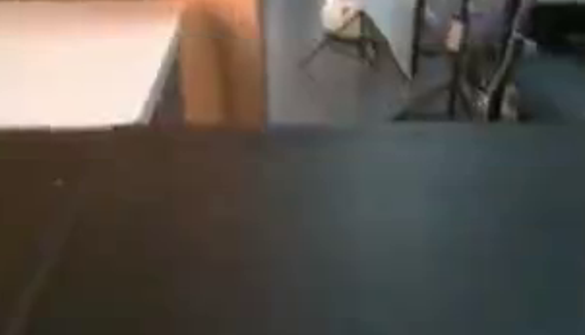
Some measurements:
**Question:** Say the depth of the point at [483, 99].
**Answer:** The estimated depth of the point at [483, 99] from the camera is 2607 mm.

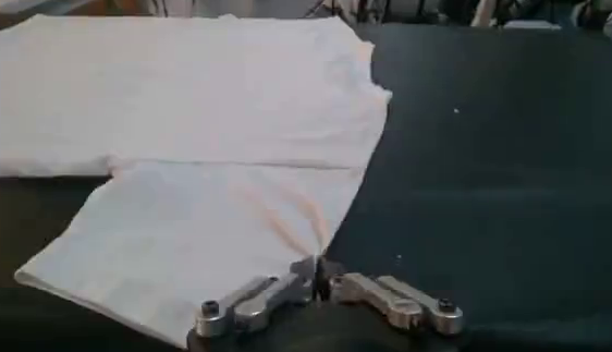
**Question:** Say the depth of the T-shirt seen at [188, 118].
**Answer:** The estimated depth of the T-shirt seen at [188, 118] from the camera is 376 mm.

